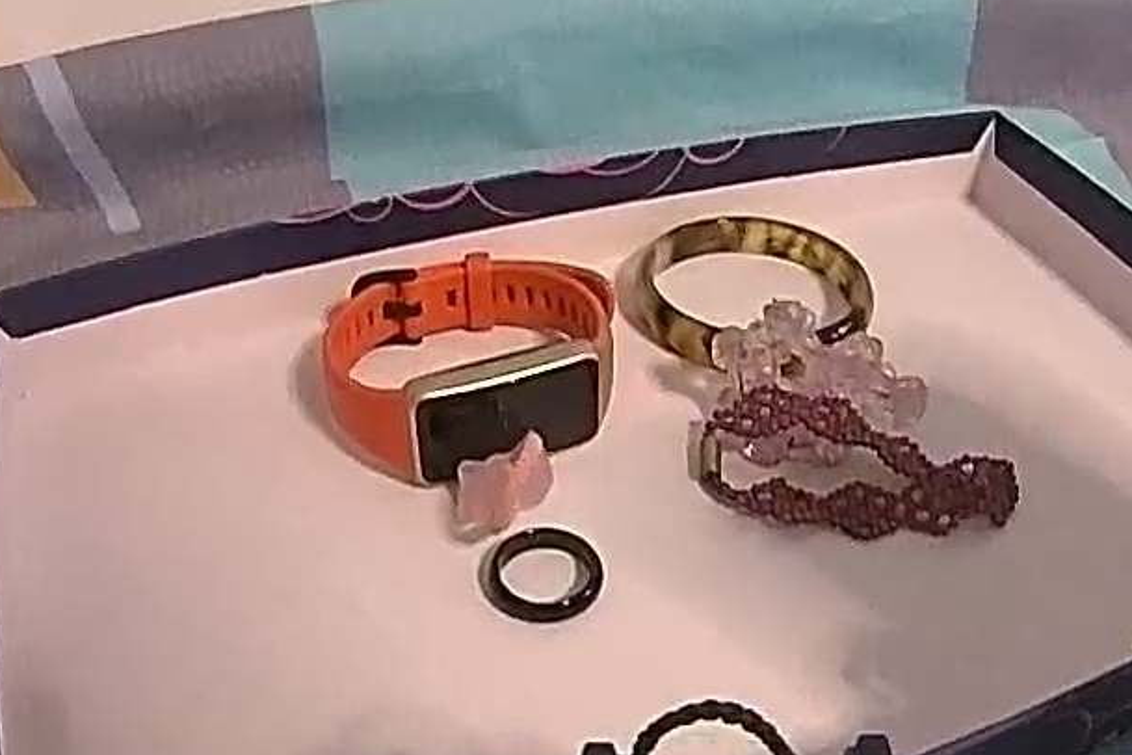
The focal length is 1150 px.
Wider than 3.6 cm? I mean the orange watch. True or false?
True.
